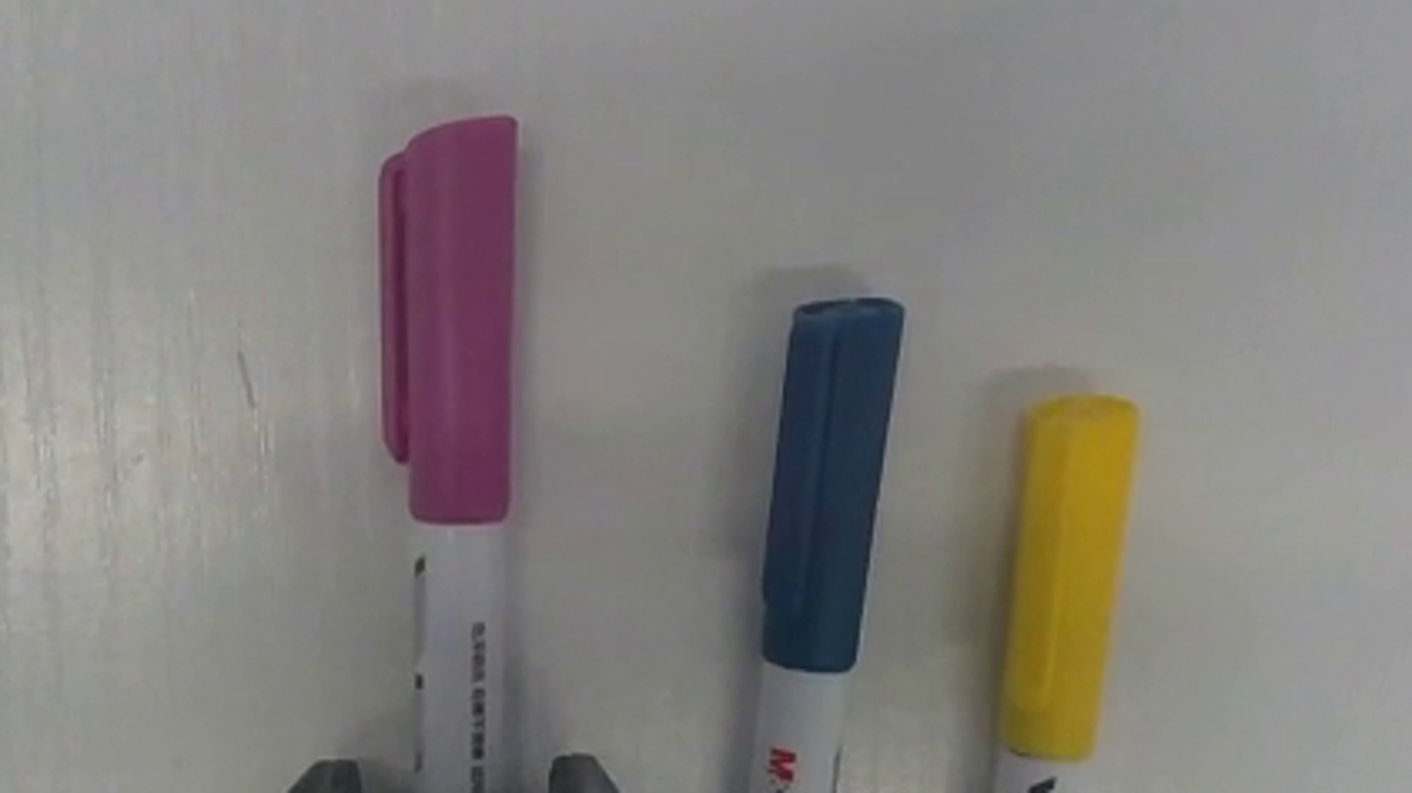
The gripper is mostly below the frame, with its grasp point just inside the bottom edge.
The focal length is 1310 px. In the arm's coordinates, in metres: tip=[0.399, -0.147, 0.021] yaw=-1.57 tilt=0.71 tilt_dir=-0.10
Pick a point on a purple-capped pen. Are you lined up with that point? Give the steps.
Purple-capped pen: at (450, 761)
Going straight down, the gripper lands at: (453, 785)
Error right in the picture ≈ -0.001 m
Error up in the picture ≈ 0.003 m
Picture right, in the arm's axes = (cos(yaw), sin(yaw)) = (cos(-1.57), sin(-1.57)) = (0.001, -1.000)
Picture up, in the arm's axes = (-sin(yaw), cos(yaw)) = (1.000, 0.001)
Move = error right × picture right + error up × picture up = -0.001 × (0.001, -1.000) + 0.003 × (1.000, 0.001) = (0.003, 0.001) m
Target = tip + move = (0.399, -0.147) + (0.003, 0.001) = (0.402, -0.146) m
Length of the move = √(0.003² + 0.001²) = 0.003 m
Lined up (within 0.02 m)? 0.003 < 0.02, so yes
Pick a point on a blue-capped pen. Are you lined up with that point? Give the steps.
Blue-capped pen: at (811, 624)
Going straight down, the gripper lands at: (453, 785)
Error right in the picture ≈ 0.039 m
Error up in the picture ≈ 0.019 m
Picture right, in the arm's axes = (cos(yaw), sin(yaw)) = (cos(-1.57), sin(-1.57)) = (0.001, -1.000)
Picture up, in the arm's axes = (-sin(yaw), cos(yaw)) = (1.000, 0.001)
Move = error right × picture right + error up × picture up = 0.039 × (0.001, -1.000) + 0.019 × (1.000, 0.001) = (0.019, -0.039) m
Target = tip + move = (0.399, -0.147) + (0.019, -0.039) = (0.418, -0.186) m
Length of the move = √(0.019² + (-0.039)²) = 0.043 m
Lined up (within 0.02 m)? 0.043 ≥ 0.02, so no
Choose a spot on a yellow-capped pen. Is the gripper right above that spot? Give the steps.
Yellow-capped pen: at (1045, 694)
Going straight down, the gripper lands at: (453, 785)
Error right in the picture ≈ 0.067 m
Error up in the picture ≈ 0.011 m
Picture right, in the arm's axes = (cos(yaw), sin(yaw)) = (cos(-1.57), sin(-1.57)) = (0.001, -1.000)
Picture up, in the arm's axes = (-sin(yaw), cos(yaw)) = (1.000, 0.001)
Move = error right × picture right + error up × picture up = 0.067 × (0.001, -1.000) + 0.011 × (1.000, 0.001) = (0.011, -0.067) m
Target = tip + move = (0.399, -0.147) + (0.011, -0.067) = (0.410, -0.214) m
Length of the move = √(0.011² + (-0.067)²) = 0.068 m
Lined up (within 0.02 m)? 0.068 ≥ 0.02, so no
